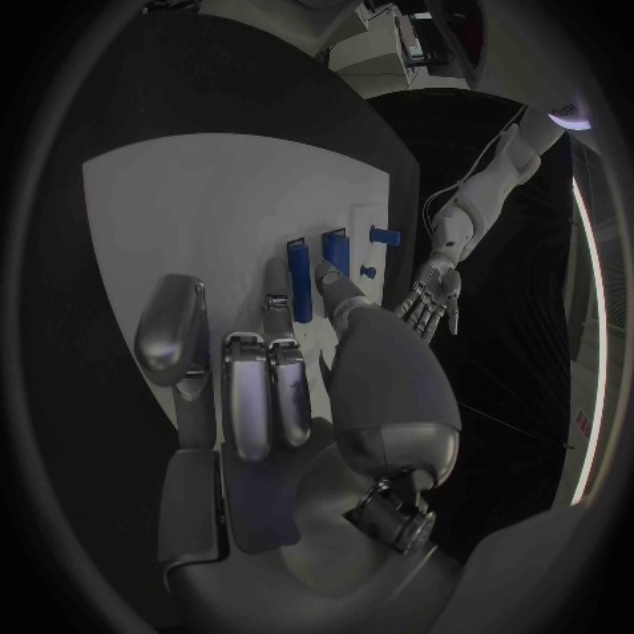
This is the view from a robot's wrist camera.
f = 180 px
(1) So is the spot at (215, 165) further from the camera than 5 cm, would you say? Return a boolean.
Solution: true
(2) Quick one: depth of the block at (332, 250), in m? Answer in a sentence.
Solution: The estimated depth of the block at (332, 250) from the camera is 0.163 m.
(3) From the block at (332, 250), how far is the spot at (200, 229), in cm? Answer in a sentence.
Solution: The segment joining the block at (332, 250) and the spot at (200, 229) has a length of 11.3 cm.
